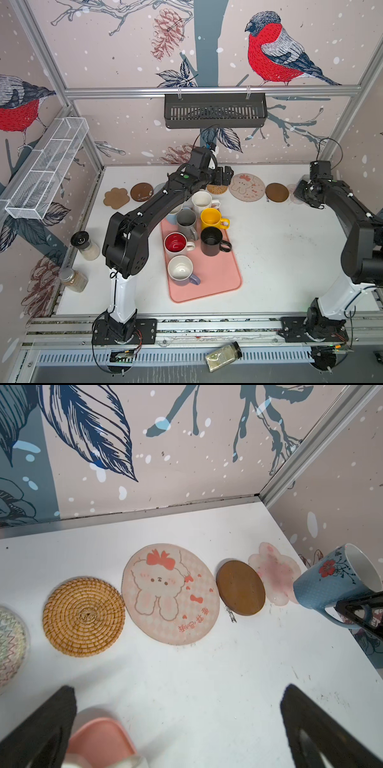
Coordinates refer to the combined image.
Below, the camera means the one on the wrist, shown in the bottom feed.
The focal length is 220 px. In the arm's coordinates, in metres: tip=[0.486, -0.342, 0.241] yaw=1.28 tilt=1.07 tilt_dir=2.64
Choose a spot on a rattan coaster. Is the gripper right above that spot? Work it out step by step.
Rattan coaster: at (85, 617)
Where the gripper would land: (111, 712)
Gap right in the picture ≈ -0.053 m
Gap up in the picture ≈ 0.107 m
Picture right, in the arm's axes = (cos(yaw), sin(yaw)) = (cos(1.28), sin(1.28)) = (0.287, 0.958)
Picture up, in the arm's axes = (-sin(yaw), cos(yaw)) = (-0.958, 0.287)
Move = gap right × picture right + gap up × picture up = -0.053 × (0.287, 0.958) + 0.107 × (-0.958, 0.287) = (-0.118, -0.020) m
Target = tip + move = (0.486, -0.342) + (-0.118, -0.020) = (0.368, -0.362) m
Length of the move = √((-0.118)² + (-0.020)²) = 0.120 m
Lined up (within 0.02 m)? 0.120 ≥ 0.02, so no
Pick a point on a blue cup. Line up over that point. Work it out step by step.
Blue cup: at (337, 580)
Where the gripper would land: (111, 712)
Gap right in the picture ≈ 0.294 m
Gap up in the picture ≈ 0.155 m
Picture right, in the arm's axes = (cos(yaw), sin(yaw)) = (cos(1.28), sin(1.28)) = (0.287, 0.958)
Picture up, in the arm's axes = (-sin(yaw), cos(yaw)) = (-0.958, 0.287)
Move = gap right × picture right + gap up × picture up = 0.294 × (0.287, 0.958) + 0.155 × (-0.958, 0.287) = (-0.064, 0.326) m
Target = tip + move = (0.486, -0.342) + (-0.064, 0.326) = (0.422, -0.016) m
Length of the move = √((-0.064)² + 0.326²) = 0.332 m
Lined up before moving (within 0.02 m)? 0.332 ≥ 0.02, so no
